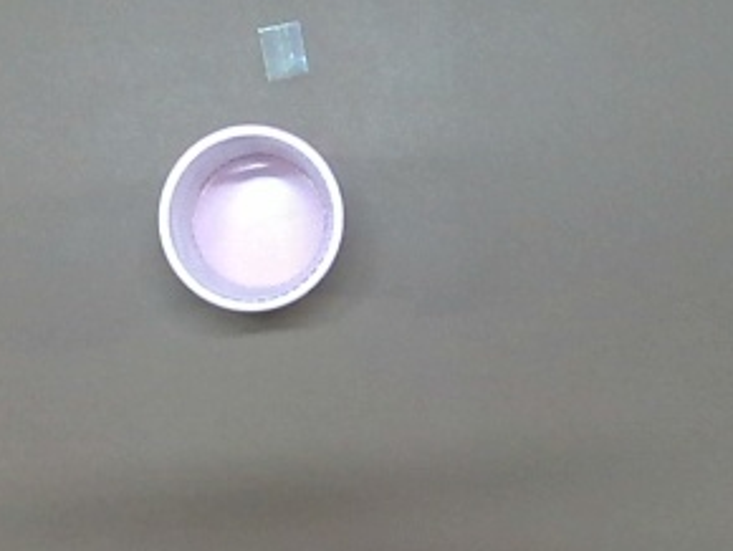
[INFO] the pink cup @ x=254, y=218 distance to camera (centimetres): 57
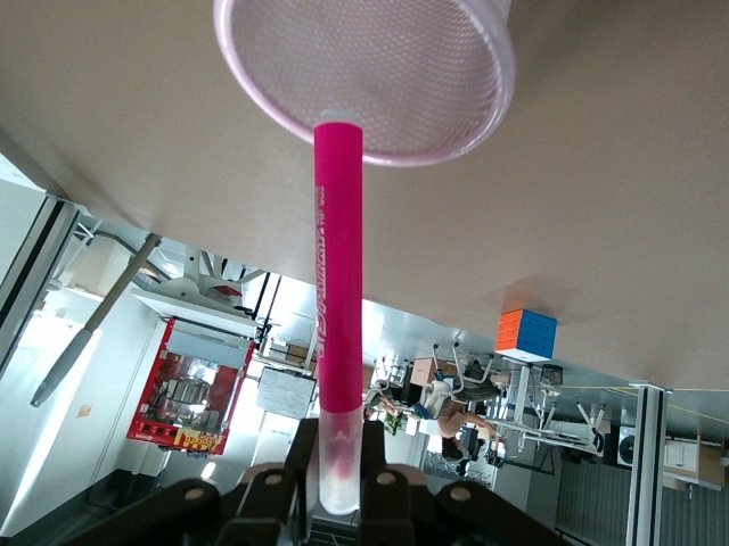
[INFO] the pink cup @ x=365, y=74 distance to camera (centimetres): 17
